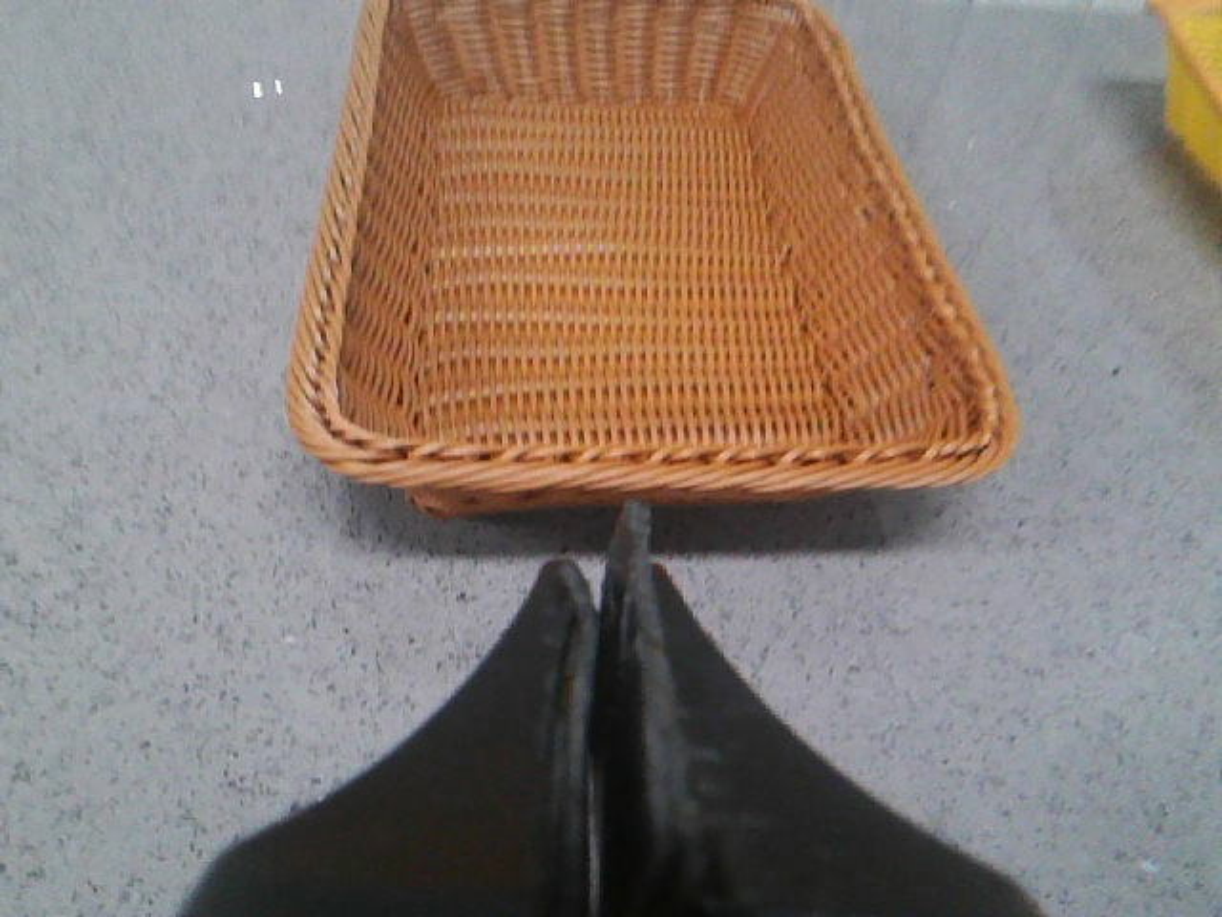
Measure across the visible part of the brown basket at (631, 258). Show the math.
True size ≈ 24.0 cm
Edge pixels: (314, 257), (944, 257)
Size in the image = 944 − 314 = 630 px
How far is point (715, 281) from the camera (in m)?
0.429
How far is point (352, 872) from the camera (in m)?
0.053
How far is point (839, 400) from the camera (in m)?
0.385
